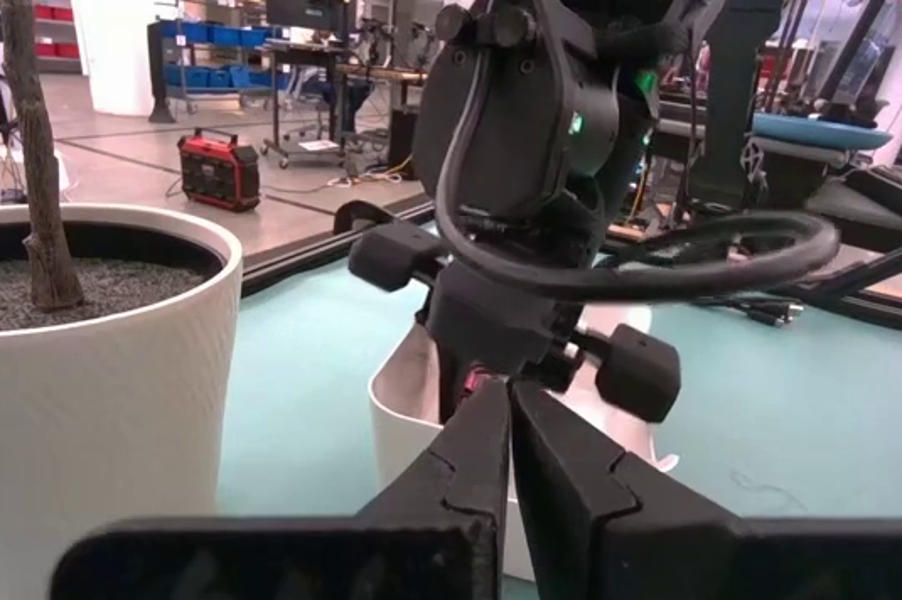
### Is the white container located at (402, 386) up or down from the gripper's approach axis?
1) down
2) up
1

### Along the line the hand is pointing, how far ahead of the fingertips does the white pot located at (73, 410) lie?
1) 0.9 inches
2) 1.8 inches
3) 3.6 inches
2

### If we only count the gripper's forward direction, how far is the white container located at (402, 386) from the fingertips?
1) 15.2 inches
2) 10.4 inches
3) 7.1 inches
3

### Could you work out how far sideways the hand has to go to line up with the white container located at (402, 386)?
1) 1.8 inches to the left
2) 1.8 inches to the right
1

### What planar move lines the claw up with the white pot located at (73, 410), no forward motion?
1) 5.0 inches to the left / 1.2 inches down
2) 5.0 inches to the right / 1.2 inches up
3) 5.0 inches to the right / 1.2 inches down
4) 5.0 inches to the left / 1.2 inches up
1

